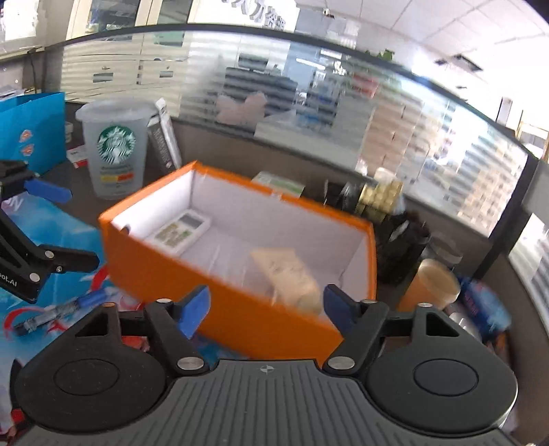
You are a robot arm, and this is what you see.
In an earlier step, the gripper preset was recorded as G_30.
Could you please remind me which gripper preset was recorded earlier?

The gripper preset recorded earlier was G_30.

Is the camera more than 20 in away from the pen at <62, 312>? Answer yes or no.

No.

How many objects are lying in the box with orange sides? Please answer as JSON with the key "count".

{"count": 2}

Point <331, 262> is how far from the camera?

Around 15.1 in.

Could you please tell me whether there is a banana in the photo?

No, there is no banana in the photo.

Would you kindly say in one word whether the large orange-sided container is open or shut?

Open

